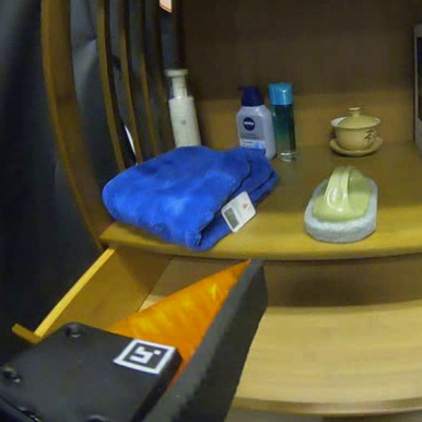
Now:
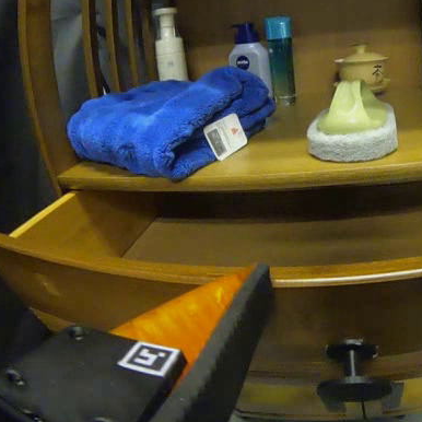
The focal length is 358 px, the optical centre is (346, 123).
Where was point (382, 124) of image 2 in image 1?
[363, 213]
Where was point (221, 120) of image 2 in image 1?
[234, 200]
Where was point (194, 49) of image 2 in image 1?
[203, 102]
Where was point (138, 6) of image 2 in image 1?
[151, 61]
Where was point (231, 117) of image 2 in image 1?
[242, 195]
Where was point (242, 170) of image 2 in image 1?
[253, 244]
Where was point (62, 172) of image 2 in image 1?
[102, 232]
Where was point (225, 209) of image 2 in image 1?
hidden
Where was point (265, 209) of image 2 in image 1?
hidden
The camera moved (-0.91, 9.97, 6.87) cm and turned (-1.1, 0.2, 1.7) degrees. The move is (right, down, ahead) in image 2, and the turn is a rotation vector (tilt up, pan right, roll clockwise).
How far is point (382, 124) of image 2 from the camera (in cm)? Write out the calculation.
Same point in image 1: (363, 213)
Lens distortion: too large to triangulate
Depth ≈ 30.2 cm
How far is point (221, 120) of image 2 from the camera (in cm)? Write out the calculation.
Same point in image 1: (234, 200)
Lens distortion: too large to triangulate
Depth ≈ 32.4 cm
